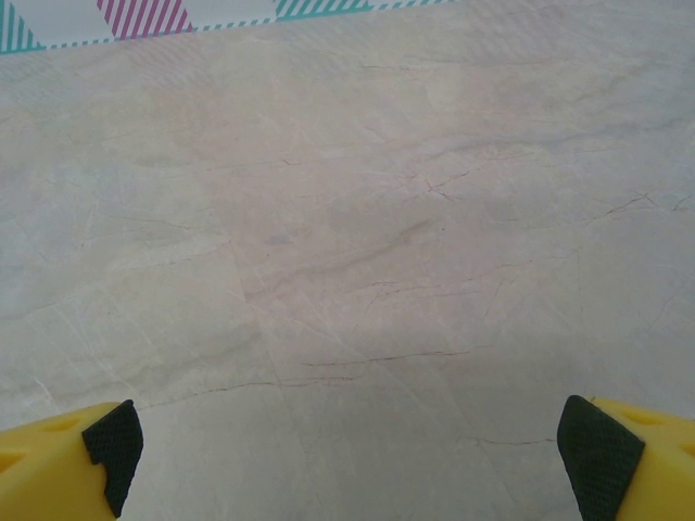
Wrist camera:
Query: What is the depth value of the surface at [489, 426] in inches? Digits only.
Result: 5.9
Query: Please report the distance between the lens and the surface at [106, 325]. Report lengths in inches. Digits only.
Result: 7.9
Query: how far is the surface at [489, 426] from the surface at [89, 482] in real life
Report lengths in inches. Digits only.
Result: 4.8
